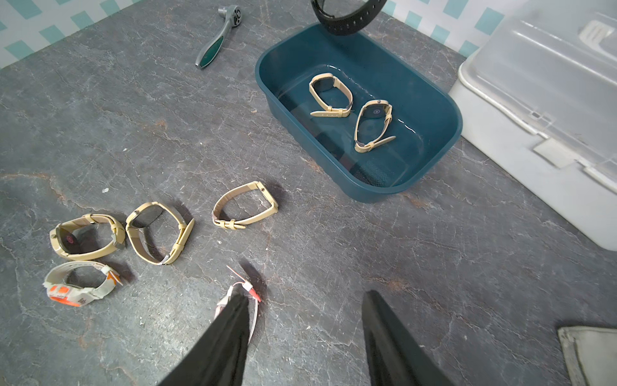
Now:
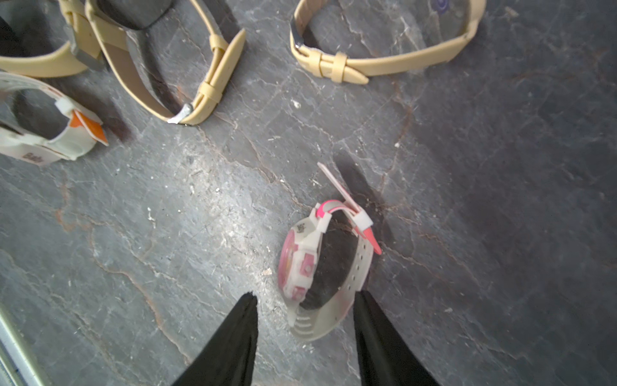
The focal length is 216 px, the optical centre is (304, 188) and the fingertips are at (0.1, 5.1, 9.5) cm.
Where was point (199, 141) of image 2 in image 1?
[171, 271]
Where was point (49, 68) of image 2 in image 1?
[99, 254]
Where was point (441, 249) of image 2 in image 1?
[297, 294]
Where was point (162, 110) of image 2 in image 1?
[154, 260]
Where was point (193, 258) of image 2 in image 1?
[166, 341]
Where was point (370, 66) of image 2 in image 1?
[244, 222]
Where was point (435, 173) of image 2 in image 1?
[285, 257]
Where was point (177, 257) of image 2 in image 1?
[156, 344]
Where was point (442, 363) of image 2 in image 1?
[313, 363]
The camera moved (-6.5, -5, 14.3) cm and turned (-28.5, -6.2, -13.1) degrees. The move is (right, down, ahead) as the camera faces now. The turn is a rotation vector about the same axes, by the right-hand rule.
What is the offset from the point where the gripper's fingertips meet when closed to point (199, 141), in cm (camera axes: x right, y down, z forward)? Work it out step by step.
Match in image 1: (171, 271)
Lens distortion: small
Corrected for the turn = (171, 271) rotated by (28.5, 6.2, 13.1) degrees = (202, 132)
Disparity in y = 132 − 141 = -9 px, too small to triangulate
Estimated depth ≈ 12.2 cm
Right of the camera ≈ -5.9 cm
Down from the camera ≈ -2.4 cm
Offset = (right, down, depth) − fingertips = (-5.9, -2.4, 12.2) − (0.1, 5.1, 9.5) = (-6.0, -7.5, 2.7) cm
Between the fingers? no
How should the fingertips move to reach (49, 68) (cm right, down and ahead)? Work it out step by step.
Match in image 1: (99, 254)
Lens distortion: small
Corrected for the turn = (99, 254) rotated by (28.5, 6.2, 13.1) degrees = (138, 101)
Disparity in x = 138 − 49 = 89 px
Pixels from centre = 138 − 304 = -166 px
Depth = (focal length × move right − pixels from centre × move ahead) / disparity = (216 × (-6.5) − (-166) × 14.3) / 89 = (-1404 − (-2373.8)) / 89 = 969.8 / 89 = 10.9 cm
Right of the camera ≈ -12.9 cm
Down from the camera ≈ -5.6 cm
Offset = (right, down, depth) − fingertips = (-12.9, -5.6, 10.9) − (0.1, 5.1, 9.5) = (-13.0, -10.7, 1.4) cm
Between the fingers? no
